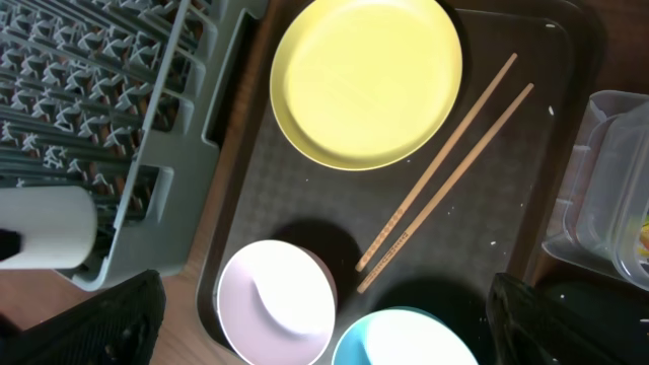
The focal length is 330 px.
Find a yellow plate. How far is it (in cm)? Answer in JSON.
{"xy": [366, 74], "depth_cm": 32.9}
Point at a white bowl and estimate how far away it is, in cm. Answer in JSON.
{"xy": [276, 290], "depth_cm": 34.6}
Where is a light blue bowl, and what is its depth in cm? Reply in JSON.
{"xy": [355, 344], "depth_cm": 29.0}
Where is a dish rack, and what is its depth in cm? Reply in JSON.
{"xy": [116, 65], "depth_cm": 42.3}
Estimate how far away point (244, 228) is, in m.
0.365
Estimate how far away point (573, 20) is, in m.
0.273
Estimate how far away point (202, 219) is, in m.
0.389
